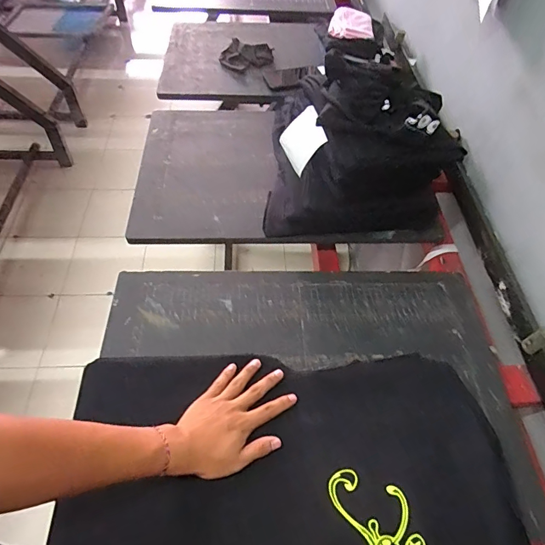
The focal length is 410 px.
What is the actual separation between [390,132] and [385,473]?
50.5 cm

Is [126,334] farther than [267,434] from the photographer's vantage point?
Yes

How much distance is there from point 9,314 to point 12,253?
0.33 m

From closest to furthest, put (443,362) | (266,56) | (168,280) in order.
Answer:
(443,362) → (168,280) → (266,56)

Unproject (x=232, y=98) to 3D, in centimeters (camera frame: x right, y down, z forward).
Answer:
(-10.2, -44.7, 105.3)

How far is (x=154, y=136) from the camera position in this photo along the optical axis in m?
0.94

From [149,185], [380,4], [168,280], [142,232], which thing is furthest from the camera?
[380,4]

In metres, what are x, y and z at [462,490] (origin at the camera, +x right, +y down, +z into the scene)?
(0.237, 0.272, 0.511)

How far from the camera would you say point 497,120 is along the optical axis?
832 mm

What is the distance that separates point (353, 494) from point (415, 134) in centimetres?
53.8

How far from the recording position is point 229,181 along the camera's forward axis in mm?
870

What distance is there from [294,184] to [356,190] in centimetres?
12.4

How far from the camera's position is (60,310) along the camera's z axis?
176.4cm

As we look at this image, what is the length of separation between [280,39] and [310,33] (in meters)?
0.09

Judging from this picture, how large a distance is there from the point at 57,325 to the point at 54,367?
240 mm

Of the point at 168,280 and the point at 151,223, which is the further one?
the point at 151,223

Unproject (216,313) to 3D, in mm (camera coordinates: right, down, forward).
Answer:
(-91, 67, 666)

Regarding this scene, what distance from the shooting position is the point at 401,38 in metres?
1.19

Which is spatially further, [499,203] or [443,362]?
[499,203]

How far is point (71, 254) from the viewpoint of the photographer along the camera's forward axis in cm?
187.7

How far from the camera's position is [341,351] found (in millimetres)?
635

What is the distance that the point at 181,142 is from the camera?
93.9 cm

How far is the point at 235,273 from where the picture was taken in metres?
0.71
